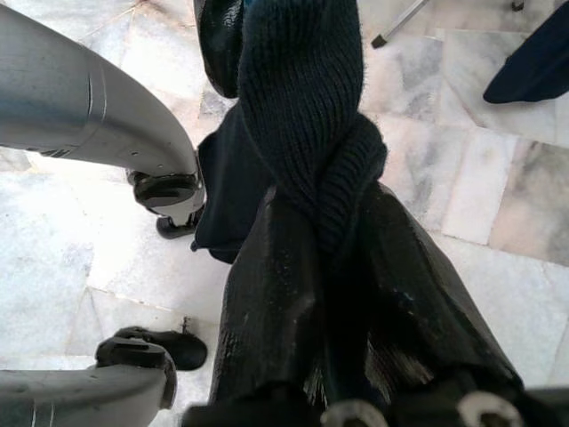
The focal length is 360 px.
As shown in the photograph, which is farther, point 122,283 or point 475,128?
point 475,128

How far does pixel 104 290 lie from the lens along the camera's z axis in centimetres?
76.2

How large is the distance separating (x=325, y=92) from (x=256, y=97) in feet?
0.043

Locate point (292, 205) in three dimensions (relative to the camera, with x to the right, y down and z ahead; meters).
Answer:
(0.001, -0.001, 0.068)

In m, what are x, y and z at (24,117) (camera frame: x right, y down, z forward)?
(-0.175, -0.061, 0.237)

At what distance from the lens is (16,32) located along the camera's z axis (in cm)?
22.5

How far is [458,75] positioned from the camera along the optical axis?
0.941 m

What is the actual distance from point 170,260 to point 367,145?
0.767 meters

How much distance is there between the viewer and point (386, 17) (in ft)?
3.240

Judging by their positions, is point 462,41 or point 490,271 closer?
point 490,271

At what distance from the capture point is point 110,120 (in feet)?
0.936

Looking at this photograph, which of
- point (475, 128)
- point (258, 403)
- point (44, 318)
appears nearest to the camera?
point (258, 403)

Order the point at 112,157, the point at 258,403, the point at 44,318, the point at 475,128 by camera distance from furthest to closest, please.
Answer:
the point at 475,128 > the point at 44,318 > the point at 112,157 > the point at 258,403

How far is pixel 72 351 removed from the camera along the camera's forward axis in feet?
2.408

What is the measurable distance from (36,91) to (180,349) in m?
0.583

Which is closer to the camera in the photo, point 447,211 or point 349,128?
point 349,128

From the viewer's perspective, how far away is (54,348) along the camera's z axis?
73.7cm

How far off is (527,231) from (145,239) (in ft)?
2.892

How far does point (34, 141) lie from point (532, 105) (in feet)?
3.536

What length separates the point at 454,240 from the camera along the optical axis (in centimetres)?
82.9

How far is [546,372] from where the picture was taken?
0.763 m

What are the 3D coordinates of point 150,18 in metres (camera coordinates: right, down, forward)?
(-0.363, -0.509, 0.949)

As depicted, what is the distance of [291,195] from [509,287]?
912 mm
